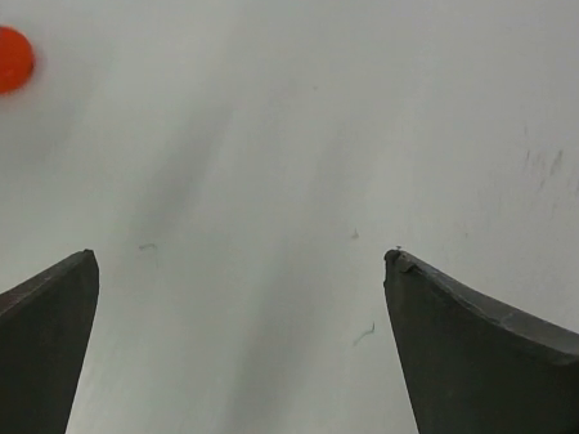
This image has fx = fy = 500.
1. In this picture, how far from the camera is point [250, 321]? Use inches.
Approximately 11.2 inches.
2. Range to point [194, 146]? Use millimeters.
Estimated at 318 millimeters.
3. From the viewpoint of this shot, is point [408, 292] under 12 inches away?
yes
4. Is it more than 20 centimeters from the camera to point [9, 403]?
no
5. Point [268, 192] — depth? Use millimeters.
Close to 314 millimeters.
